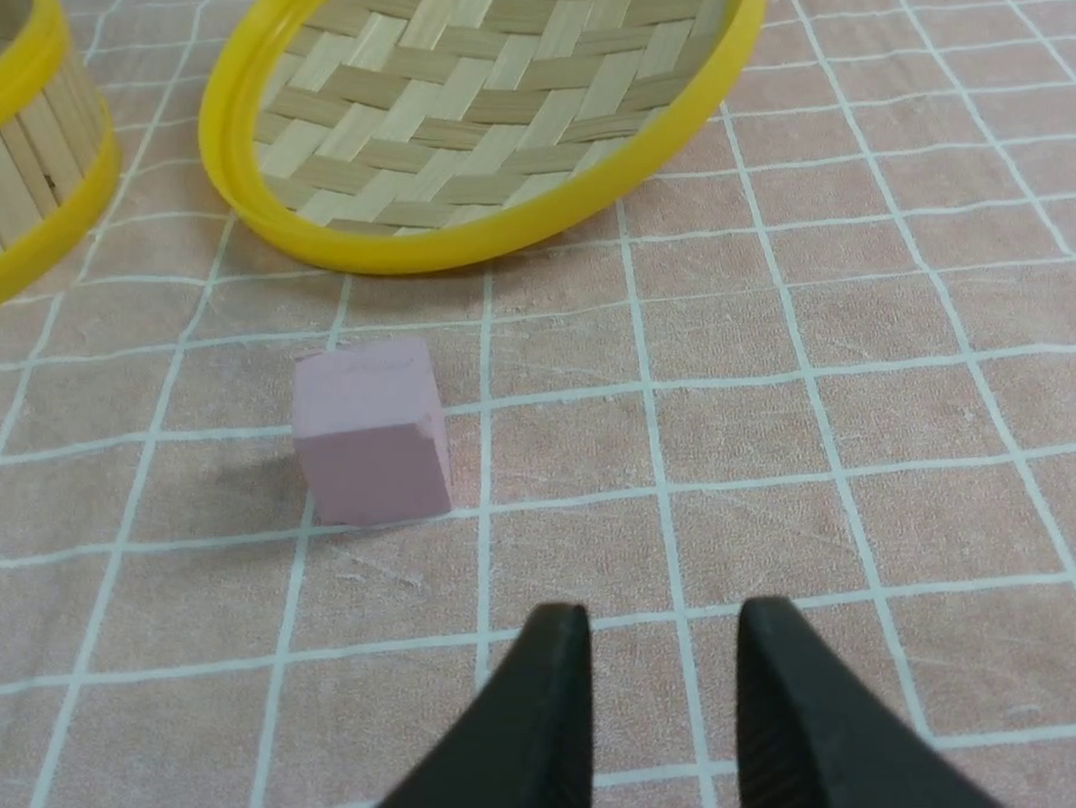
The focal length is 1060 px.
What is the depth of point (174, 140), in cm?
44.5
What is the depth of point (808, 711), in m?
0.089
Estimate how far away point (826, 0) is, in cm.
50.6
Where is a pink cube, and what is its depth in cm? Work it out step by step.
Pixel: (367, 405)
Endpoints: (357, 345), (382, 521)
Span in pixels = √((382 − 357)² + (521 − 345)²) = 178 px
Physical span ≈ 4.7 cm
Depth = focal length × physical span / span in pixels = 1060 × 4.7 / 178 = 28.0 cm
